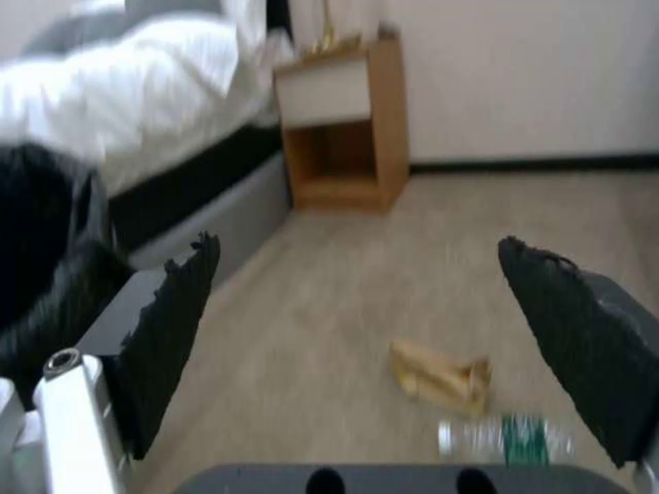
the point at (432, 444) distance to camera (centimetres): 54.9
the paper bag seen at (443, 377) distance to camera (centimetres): 58.5
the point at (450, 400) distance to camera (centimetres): 58.0
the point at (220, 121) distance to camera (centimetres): 106.4
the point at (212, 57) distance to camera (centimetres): 98.6
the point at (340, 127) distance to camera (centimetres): 150.6
